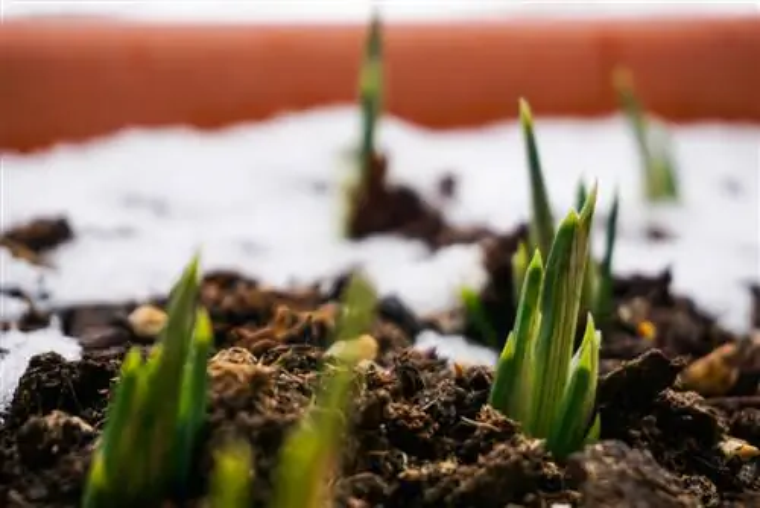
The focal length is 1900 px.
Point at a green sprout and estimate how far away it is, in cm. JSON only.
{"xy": [551, 342], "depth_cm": 45.2}
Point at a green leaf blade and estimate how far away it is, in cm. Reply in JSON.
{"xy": [560, 315], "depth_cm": 45.1}
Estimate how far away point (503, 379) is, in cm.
45.9
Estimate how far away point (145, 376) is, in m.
0.408
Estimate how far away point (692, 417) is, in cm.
48.2
